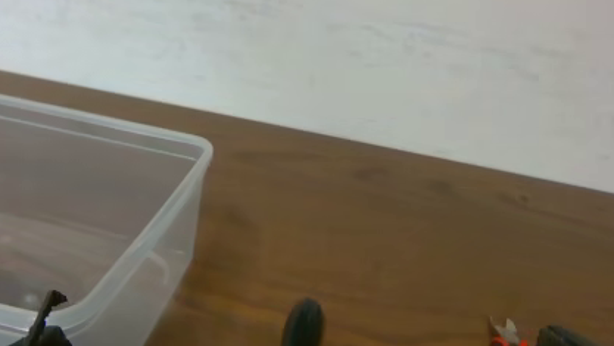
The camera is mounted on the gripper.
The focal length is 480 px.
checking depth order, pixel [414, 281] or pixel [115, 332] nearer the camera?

pixel [115, 332]

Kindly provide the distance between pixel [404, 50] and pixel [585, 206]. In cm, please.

28.1

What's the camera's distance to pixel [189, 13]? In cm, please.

56.6

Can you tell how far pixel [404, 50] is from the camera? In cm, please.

55.7

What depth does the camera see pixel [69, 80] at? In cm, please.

63.3

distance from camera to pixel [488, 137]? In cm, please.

59.8

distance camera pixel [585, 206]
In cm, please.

56.3

